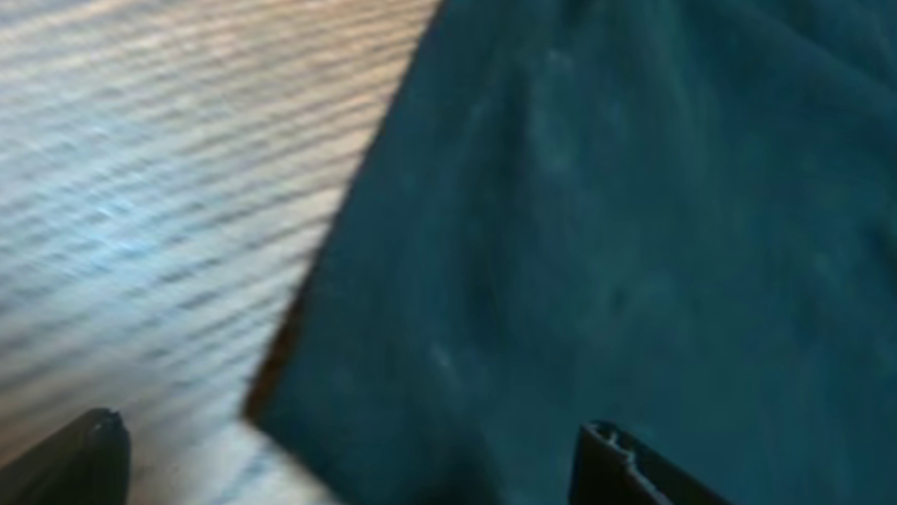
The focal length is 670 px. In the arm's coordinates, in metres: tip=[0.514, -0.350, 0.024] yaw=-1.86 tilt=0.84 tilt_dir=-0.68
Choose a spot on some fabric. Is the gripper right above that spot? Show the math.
Fabric: pixel (670, 241)
Where the gripper would land: (290, 441)
Offset right in the picture ~ 0.096 m
Offset up in the picture ~ 0.047 m
Picture right, in the arm's axes = (cos(yaw), sin(yaw)) = (cos(-1.86), sin(-1.86)) = (-0.285, -0.958)
Picture up, in the arm's axes = (-sin(yaw), cos(yaw)) = (0.958, -0.285)
Move = offset right * picture right + offset up * picture up = 0.096 * (-0.285, -0.958) + 0.047 * (0.958, -0.285) = (0.018, -0.105) m
Goal = tip + move = (0.514, -0.350) + (0.018, -0.105) = (0.532, -0.455) m
Length of the move = sqrt(0.018**2 + (-0.105)**2) = 0.107 m
Lined up (within 0.02 m)? 0.107 >= 0.02, so no
